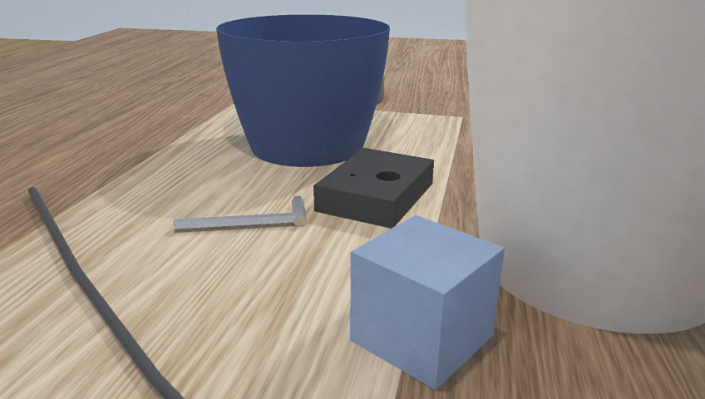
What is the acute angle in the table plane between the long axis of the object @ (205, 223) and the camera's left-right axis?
8°
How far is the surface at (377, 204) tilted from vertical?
0°
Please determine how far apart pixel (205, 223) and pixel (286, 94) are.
11.5 cm
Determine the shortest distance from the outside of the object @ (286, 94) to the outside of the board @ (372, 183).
1.8 cm
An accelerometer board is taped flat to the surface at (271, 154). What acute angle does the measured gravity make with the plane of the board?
17°
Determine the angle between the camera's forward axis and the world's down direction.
65°
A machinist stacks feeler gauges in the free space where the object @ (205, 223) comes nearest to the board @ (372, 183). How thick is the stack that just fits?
0.6 cm
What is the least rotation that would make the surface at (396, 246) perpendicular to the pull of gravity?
0°
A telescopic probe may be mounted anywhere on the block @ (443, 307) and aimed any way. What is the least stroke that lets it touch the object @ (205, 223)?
9.5 cm
